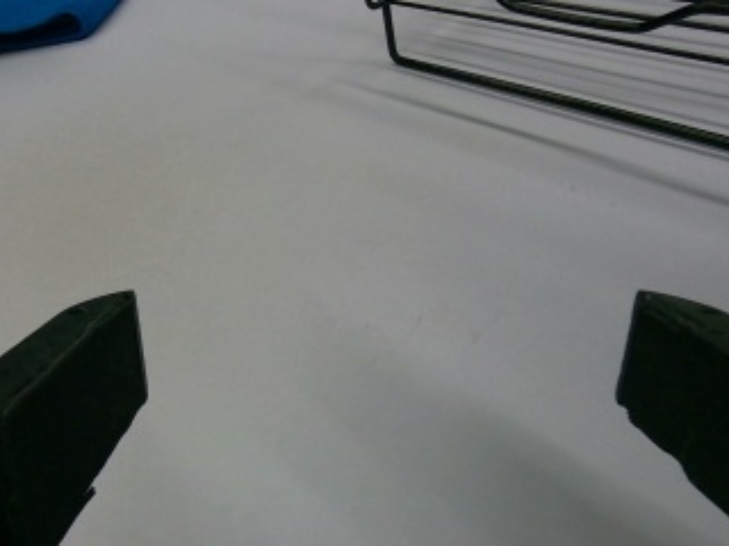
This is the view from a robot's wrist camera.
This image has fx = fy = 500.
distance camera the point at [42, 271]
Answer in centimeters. Maybe 20.8 centimeters.
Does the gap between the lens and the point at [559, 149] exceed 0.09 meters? Yes
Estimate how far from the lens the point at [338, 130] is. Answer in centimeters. The camera is 23.7 centimeters from the point at [338, 130].
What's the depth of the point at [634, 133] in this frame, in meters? That's 0.204 meters.
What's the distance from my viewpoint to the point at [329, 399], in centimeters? 15.1 centimeters from the camera.
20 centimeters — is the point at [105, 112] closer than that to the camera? No
